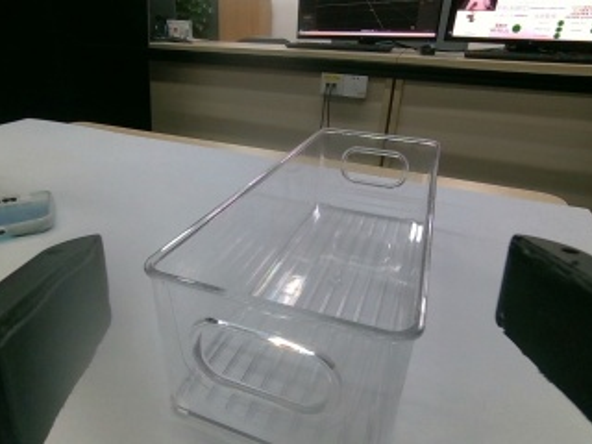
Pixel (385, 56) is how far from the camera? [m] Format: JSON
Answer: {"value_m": 1.429}
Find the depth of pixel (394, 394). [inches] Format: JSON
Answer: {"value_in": 5.2}
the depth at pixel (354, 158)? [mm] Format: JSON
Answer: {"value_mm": 1617}
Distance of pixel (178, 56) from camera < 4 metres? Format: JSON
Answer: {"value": true}
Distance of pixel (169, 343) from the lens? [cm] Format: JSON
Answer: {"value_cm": 15.7}
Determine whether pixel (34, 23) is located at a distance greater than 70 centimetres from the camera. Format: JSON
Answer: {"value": true}
